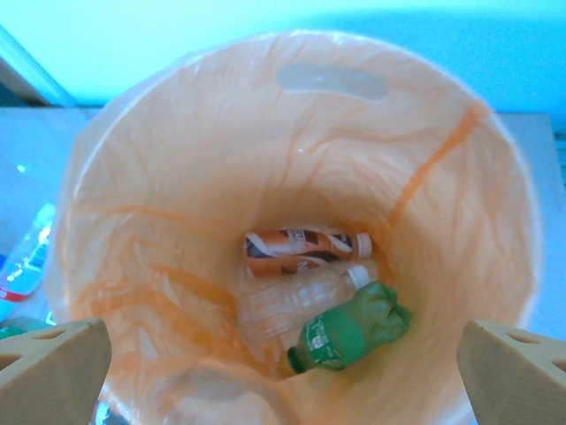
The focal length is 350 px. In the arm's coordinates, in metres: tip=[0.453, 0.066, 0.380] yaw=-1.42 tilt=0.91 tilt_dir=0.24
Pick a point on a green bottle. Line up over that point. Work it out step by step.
Green bottle: pixel (350, 329)
Going straight down, the gripper lands at: (319, 362)
Error right in the image ≈ 0.034 m
Error up in the image ≈ 0.031 m
Image right, in the arm's axes = (cos(yaw), sin(yaw)) = (cos(-1.42), sin(-1.42)) = (0.150, -0.989)
Image up, in the arm's axes = (-sin(yaw), cos(yaw)) = (0.989, 0.150)
Move = error right × image right + error up × image up = 0.034 × (0.150, -0.989) + 0.031 × (0.989, 0.150) = (0.036, -0.029) m
New position = tip + move = (0.453, 0.066) + (0.036, -0.029) = (0.489, 0.037) m
Distance to move = √(0.036² + (-0.029)²) = 0.046 m
Lined up already (within 0.02 m)? 0.046 ≥ 0.02, so no
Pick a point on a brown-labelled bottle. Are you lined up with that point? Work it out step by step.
Brown-labelled bottle: pixel (292, 251)
Going straight down, the gripper lands at: (319, 362)
Error right in the image ≈ -0.028 m
Error up in the image ≈ 0.128 m
Image right, in the arm's axes = (cos(yaw), sin(yaw)) = (cos(-1.42), sin(-1.42)) = (0.150, -0.989)
Image up, in the arm's axes = (-sin(yaw), cos(yaw)) = (0.989, 0.150)
Move = error right × image right + error up × image up = -0.028 × (0.150, -0.989) + 0.128 × (0.989, 0.150) = (0.122, 0.047) m
New position = tip + move = (0.453, 0.066) + (0.122, 0.047) = (0.575, 0.113) m
Distance to move = √(0.122² + 0.047²) = 0.131 m
Lined up (within 0.02 m)? 0.131 ≥ 0.02, so no
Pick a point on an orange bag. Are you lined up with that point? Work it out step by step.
Orange bag: pixel (270, 132)
Going straight down, the gripper lands at: (319, 362)
Error right in the image ≈ -0.034 m
Error up in the image ≈ 0.198 m
Image right, in the arm's axes = (cos(yaw), sin(yaw)) = (cos(-1.42), sin(-1.42)) = (0.150, -0.989)
Image up, in the arm's axes = (-sin(yaw), cos(yaw)) = (0.989, 0.150)
Move = error right × image right + error up × image up = -0.034 × (0.150, -0.989) + 0.198 × (0.989, 0.150) = (0.191, 0.063) m
New position = tip + move = (0.453, 0.066) + (0.191, 0.063) = (0.644, 0.129) m
Distance to move = √(0.191² + 0.063²) = 0.201 m
Lined up (within 0.02 m)? 0.201 ≥ 0.02, so no
